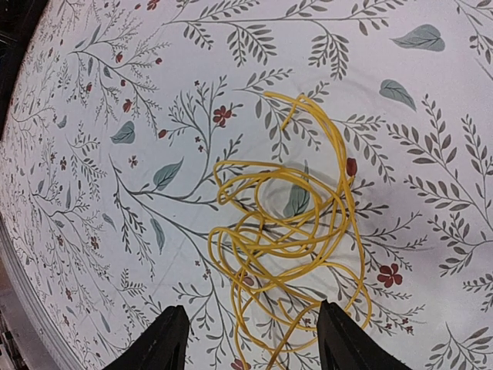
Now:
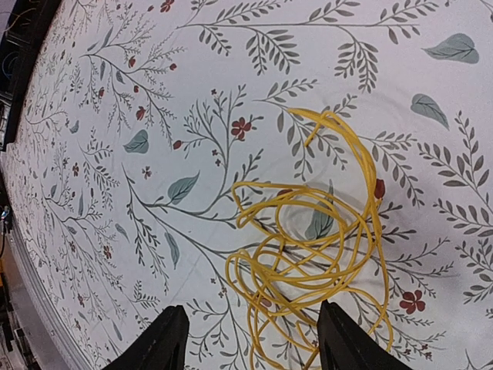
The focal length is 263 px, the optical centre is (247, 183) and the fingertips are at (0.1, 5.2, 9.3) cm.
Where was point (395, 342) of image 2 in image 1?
[375, 317]
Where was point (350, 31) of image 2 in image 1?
[323, 24]
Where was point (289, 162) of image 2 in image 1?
[266, 145]
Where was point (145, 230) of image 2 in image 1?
[131, 218]
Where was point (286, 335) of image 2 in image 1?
[269, 312]
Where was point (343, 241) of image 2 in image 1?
[318, 218]
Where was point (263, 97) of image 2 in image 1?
[242, 86]
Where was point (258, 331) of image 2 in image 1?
[242, 309]
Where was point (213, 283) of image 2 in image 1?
[198, 265]
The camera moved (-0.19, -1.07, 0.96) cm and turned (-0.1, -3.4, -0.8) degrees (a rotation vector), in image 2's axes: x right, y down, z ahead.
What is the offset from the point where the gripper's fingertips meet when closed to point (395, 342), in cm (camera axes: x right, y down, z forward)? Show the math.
Same point in image 1: (375, 317)
Lens distortion: too large to triangulate
Depth by eye ≈ 11.2 cm
Right of the camera ≈ 8.2 cm
Down from the camera ≈ 8.9 cm
From the fingertips = (right, down, depth) − fingertips = (8.2, 8.9, 11.2) − (0.1, 5.2, 9.3) = (8.1, 3.7, 1.9) cm
Between the fingers? no
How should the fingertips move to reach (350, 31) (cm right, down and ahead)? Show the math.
Same point in image 1: (323, 24)
Lens distortion: significant, but it mostly cancels in the depth
Without the rotation = (323, 24) rotated by (0.1, 3.4, 0.8) degrees = (343, 21)
Disparity in y = 21 − 31 = -10 px
Pixels from centre = 21 − 183 = -162 px
Depth = (focal length × move down − pixels from centre × move ahead) / disparity = (263 × (-1.07) − (-162) × 0.96) / (-10) = (-281.41 − (-155.52)) / (-10) = -125.89 / (-10) = 12.6 cm
Right of the camera ≈ 5.8 cm
Down from the camera ≈ -8.8 cm
From the fingertips = (right, down, depth) − fingertips = (5.8, -8.8, 12.6) − (0.1, 5.2, 9.3) = (5.7, -14.0, 3.3) cm
Between the fingers? no
